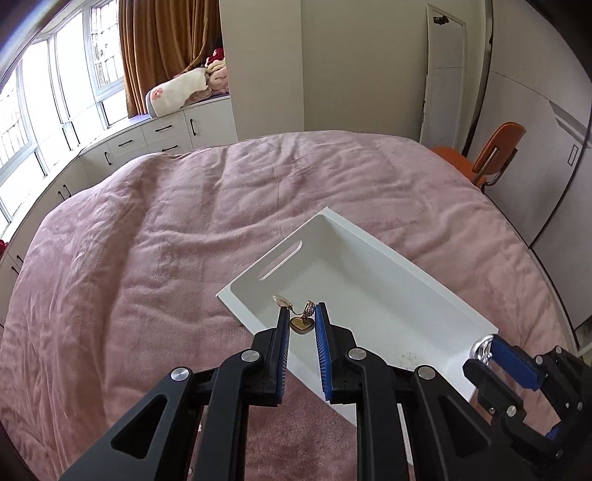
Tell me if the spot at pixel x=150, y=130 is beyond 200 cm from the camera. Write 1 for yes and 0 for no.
0
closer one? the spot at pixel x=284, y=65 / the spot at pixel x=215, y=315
the spot at pixel x=215, y=315
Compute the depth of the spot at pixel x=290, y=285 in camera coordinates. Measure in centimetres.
34.5 cm
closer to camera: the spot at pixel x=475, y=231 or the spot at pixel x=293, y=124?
the spot at pixel x=475, y=231
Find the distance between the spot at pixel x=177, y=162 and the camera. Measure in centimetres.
62.3 cm
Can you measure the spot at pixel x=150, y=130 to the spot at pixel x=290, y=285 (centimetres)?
161.4 cm
